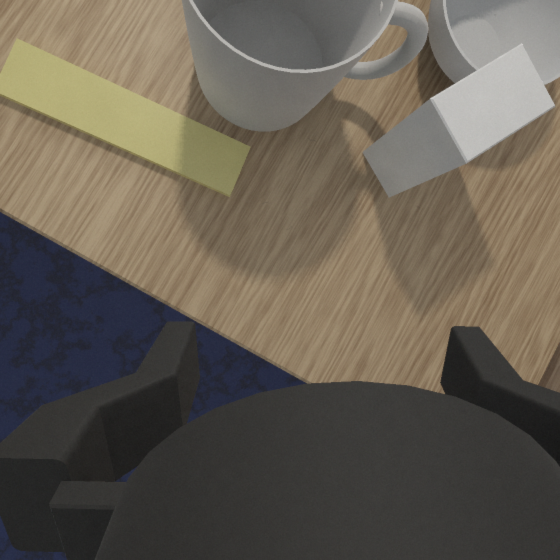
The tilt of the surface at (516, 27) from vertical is 47 deg.
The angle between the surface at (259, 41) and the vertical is 90 deg.
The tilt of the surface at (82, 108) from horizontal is 0 deg.
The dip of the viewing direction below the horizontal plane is 80 deg.
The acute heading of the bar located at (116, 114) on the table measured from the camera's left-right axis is 22 deg.
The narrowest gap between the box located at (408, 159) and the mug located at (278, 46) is 2.5 cm.
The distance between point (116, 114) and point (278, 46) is 10.8 cm.
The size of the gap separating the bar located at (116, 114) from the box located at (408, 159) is 7.4 cm.
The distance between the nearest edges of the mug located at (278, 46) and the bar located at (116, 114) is 1.0 cm.
